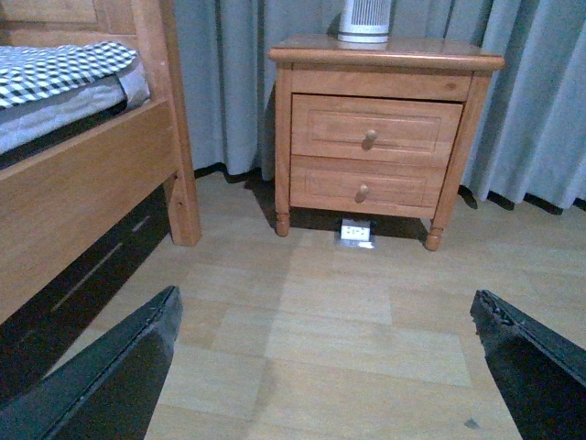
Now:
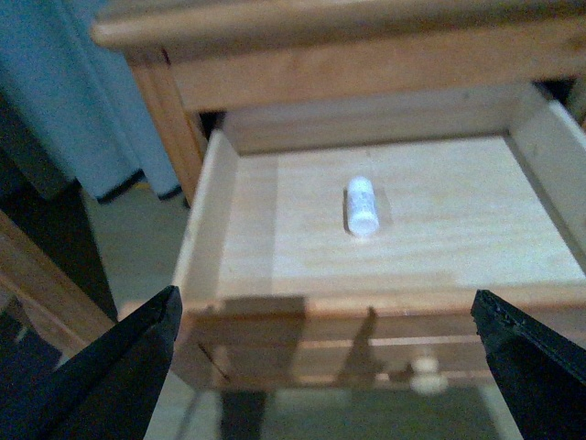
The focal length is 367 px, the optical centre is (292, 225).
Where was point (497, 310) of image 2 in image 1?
on the gripper
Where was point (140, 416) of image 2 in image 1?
on the gripper
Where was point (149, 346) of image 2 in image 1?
on the gripper
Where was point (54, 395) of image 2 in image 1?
on the gripper
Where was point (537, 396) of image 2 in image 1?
on the gripper
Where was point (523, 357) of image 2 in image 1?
on the gripper
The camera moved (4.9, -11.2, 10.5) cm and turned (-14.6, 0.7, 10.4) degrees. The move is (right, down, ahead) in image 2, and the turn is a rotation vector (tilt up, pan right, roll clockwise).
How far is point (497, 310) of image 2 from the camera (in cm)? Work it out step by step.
Same point in image 1: it moves with the camera, so can't triangulate
Estimated depth ≈ 9.2 cm
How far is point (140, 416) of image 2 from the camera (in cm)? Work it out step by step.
Same point in image 1: it moves with the camera, so can't triangulate
Estimated depth ≈ 8.1 cm
